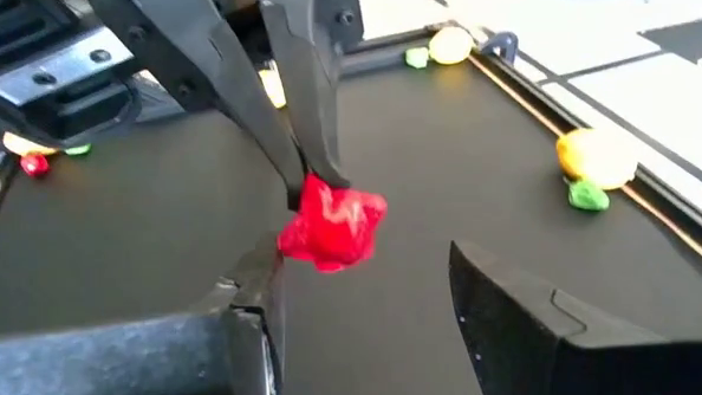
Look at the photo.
I need to know which of point x=168, y=172 and point x=618, y=2 is farther from the camera.
point x=618, y=2
From this vantage point, how far off is point x=385, y=164?
48.2 cm
Calculate the distance from point x=385, y=164 to point x=552, y=98.
25.6 cm
Need the closer of point x=599, y=45 and point x=227, y=77 to the camera.
point x=227, y=77
Distance between point x=618, y=2 and point x=252, y=175 please
332.1 cm
Tell me how far it is between point x=168, y=172 and point x=227, y=77.
43.3 cm
What is the distance between the camera and point x=252, y=175?
48.7 cm
